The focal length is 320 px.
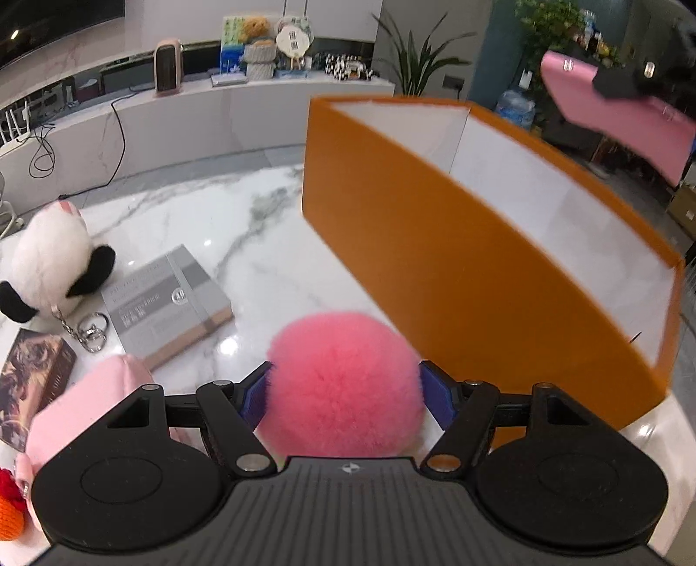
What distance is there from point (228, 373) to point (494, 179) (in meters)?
0.337

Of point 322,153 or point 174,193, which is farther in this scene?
point 174,193

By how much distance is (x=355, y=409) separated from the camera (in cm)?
10.9

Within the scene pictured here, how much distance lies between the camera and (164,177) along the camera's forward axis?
42.01 inches

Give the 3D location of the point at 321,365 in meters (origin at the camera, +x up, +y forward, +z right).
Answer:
(-0.027, 0.117, -0.010)

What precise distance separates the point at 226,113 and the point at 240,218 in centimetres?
108.3

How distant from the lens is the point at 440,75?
1600 millimetres

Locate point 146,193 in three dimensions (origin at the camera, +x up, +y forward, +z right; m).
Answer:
(0.112, 0.308, -0.232)

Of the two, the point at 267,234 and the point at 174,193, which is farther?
the point at 174,193

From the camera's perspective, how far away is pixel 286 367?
120 mm

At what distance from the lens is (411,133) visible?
0.304 meters

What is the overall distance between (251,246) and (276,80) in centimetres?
120.7

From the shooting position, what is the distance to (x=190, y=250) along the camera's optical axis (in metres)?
0.256

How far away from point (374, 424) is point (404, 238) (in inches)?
4.59

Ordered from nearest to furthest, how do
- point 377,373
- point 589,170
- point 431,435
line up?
point 377,373, point 431,435, point 589,170

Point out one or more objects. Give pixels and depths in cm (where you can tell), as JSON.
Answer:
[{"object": "fluffy pink plush ball", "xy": [345, 387], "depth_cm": 11.2}, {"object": "pale pink plush", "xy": [87, 405], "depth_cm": 10.7}, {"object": "marble table", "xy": [260, 243], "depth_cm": 27.3}, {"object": "panda plush", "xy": [47, 257]}, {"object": "grey notebook", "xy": [165, 300], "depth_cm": 19.8}, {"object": "dark booklet", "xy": [31, 379]}]

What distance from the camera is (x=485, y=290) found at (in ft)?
0.494

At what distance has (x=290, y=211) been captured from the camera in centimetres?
30.8
